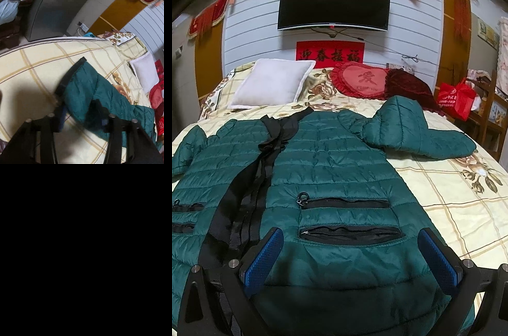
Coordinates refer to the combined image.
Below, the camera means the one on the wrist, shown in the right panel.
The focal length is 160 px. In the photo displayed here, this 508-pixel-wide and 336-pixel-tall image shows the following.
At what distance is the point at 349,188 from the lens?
21.9 cm

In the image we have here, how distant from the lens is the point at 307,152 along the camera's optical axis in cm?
29.7

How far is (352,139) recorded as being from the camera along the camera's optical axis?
348 millimetres

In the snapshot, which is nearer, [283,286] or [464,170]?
[283,286]

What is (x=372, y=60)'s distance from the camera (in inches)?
39.52

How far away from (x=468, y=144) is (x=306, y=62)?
938 mm

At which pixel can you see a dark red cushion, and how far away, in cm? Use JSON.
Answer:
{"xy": [408, 87], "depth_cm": 102.2}

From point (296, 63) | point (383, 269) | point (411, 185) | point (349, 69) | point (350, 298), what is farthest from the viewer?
point (349, 69)

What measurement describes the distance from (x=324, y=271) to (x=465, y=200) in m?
0.278

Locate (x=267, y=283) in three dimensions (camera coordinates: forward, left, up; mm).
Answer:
(104, 67, -100)

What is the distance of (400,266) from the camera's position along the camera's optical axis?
0.406ft

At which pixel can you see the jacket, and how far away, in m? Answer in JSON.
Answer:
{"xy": [331, 168], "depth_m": 0.260}

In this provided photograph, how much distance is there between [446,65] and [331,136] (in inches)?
53.56

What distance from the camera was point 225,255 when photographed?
119mm

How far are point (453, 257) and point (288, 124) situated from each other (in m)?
0.416

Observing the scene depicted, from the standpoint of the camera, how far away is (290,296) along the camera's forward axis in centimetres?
9.7

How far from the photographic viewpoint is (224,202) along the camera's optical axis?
16.6cm

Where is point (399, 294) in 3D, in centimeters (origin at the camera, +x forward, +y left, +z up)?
(10.0, -5.1, -10.9)

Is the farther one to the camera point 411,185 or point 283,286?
point 411,185

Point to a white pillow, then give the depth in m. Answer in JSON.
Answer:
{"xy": [274, 83], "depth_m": 0.724}

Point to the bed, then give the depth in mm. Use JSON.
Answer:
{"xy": [476, 206], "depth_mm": 215}

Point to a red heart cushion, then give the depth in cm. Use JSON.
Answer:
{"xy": [362, 80], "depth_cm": 98.0}
